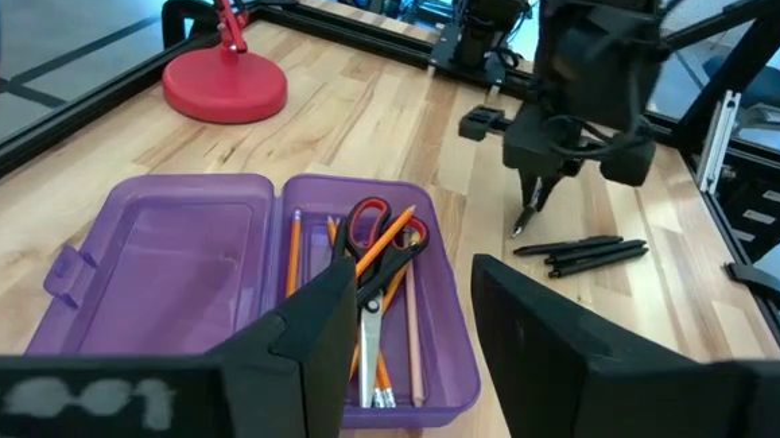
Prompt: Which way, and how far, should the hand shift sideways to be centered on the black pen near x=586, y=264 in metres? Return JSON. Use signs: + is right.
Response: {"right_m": 0.198}

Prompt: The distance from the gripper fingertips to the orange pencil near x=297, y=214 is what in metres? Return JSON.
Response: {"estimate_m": 0.308}

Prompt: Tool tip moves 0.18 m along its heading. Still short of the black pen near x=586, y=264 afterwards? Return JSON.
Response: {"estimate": true}

